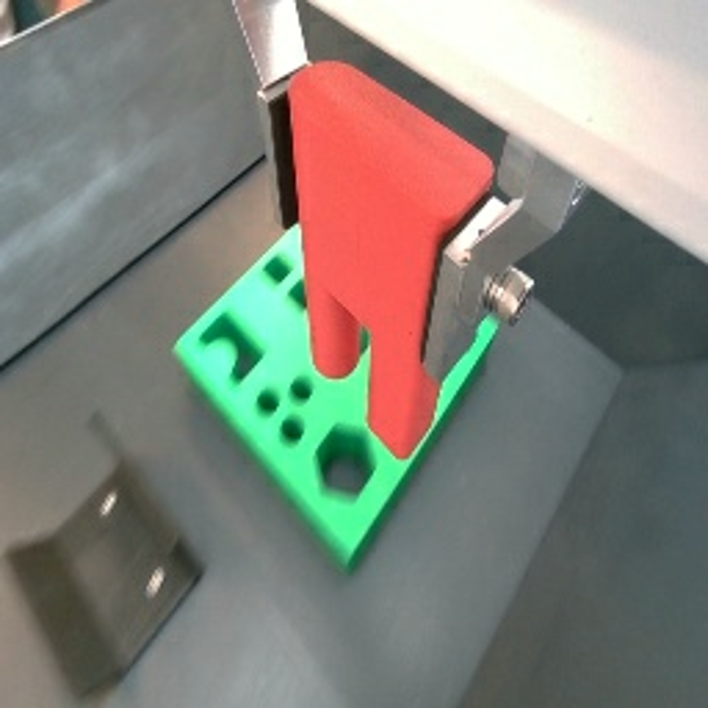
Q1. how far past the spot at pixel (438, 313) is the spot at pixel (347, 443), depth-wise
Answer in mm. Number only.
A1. 286

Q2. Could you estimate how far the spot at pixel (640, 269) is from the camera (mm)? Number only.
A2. 415

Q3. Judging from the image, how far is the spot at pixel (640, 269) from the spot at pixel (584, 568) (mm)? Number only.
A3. 224

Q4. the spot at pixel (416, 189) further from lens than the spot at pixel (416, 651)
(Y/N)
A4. N

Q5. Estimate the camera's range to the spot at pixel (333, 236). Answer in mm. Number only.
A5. 143

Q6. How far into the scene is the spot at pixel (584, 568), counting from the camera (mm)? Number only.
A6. 347

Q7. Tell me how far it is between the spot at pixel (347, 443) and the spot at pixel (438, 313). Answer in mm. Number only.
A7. 296

